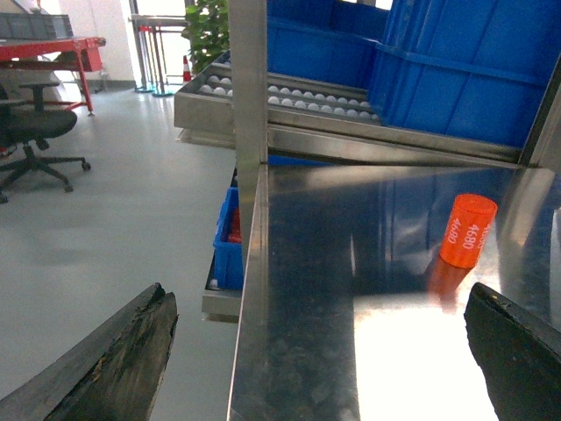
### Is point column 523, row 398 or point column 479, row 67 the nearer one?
point column 523, row 398

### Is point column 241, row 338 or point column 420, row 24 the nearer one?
point column 241, row 338

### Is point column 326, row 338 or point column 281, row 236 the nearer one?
point column 326, row 338

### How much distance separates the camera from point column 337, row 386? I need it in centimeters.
approx. 30.3 cm

